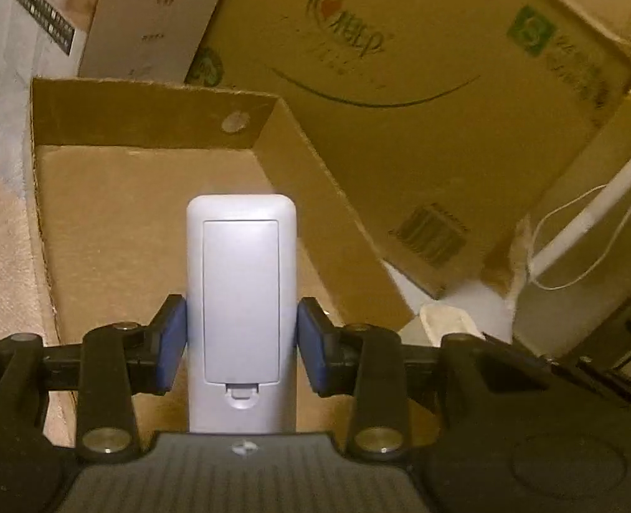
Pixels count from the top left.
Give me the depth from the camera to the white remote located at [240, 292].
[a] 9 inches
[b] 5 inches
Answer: [b]
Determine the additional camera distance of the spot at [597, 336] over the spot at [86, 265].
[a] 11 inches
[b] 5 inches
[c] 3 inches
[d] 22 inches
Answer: [d]
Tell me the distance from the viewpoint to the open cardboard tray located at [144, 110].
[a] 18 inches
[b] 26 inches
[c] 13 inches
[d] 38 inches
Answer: [c]
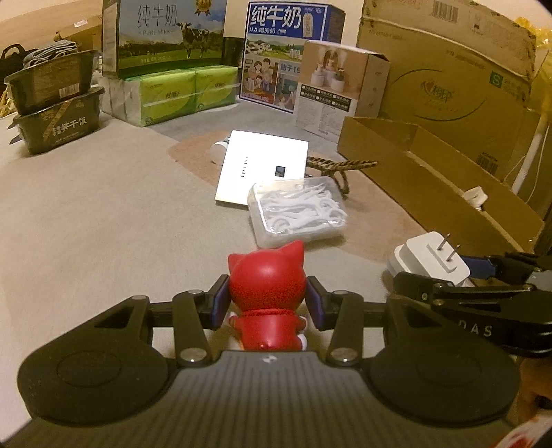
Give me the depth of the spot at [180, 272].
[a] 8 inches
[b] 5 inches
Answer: [a]
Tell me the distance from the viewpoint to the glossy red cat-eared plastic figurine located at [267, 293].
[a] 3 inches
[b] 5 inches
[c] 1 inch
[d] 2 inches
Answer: [b]
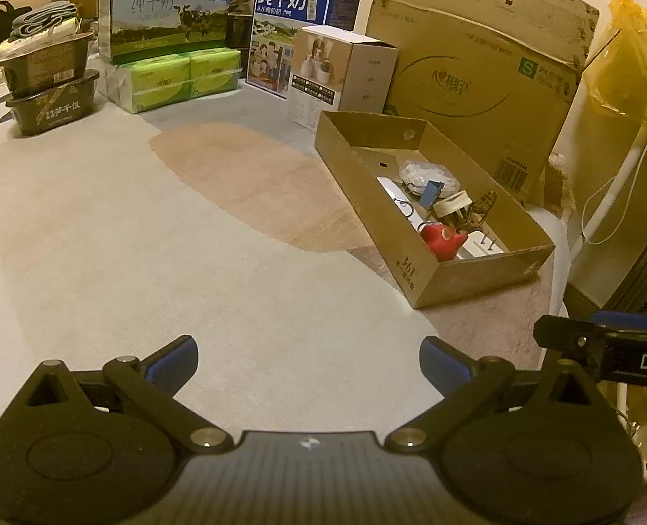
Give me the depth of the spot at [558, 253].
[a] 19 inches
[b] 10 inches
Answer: [a]
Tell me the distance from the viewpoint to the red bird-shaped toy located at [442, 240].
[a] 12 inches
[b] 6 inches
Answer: [a]
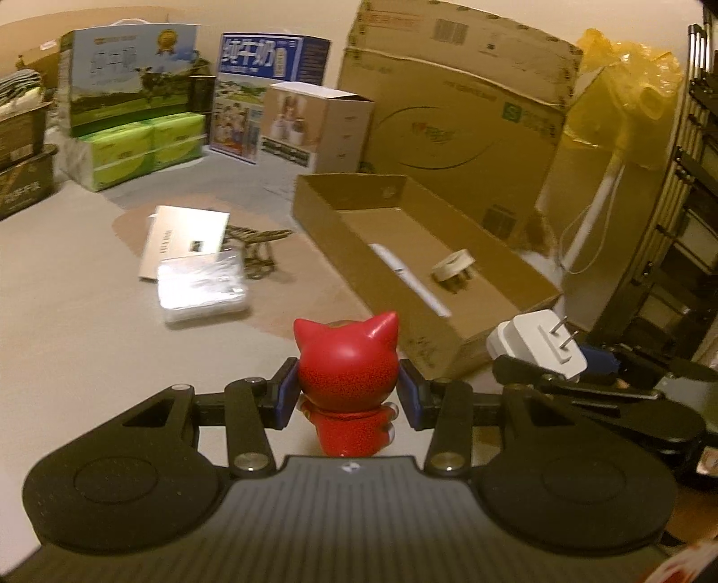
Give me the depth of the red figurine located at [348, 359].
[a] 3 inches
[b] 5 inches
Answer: [b]
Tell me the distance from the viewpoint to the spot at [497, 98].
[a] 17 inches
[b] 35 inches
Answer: [a]
